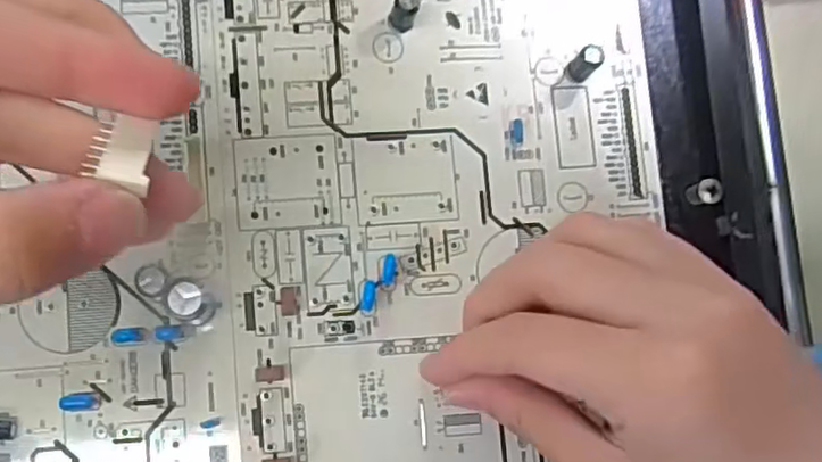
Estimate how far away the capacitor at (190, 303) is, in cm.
20.9
